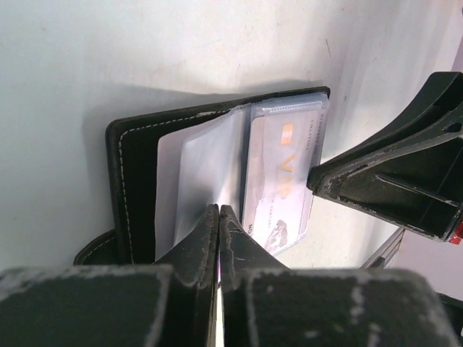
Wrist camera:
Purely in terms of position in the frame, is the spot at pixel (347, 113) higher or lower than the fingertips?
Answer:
In the frame, the spot at pixel (347, 113) appears higher than the fingertips.
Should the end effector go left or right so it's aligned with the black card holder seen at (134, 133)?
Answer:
Confirmed: left.
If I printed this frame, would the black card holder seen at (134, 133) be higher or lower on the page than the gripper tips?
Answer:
In the frame, the black card holder seen at (134, 133) appears higher than the gripper tips.
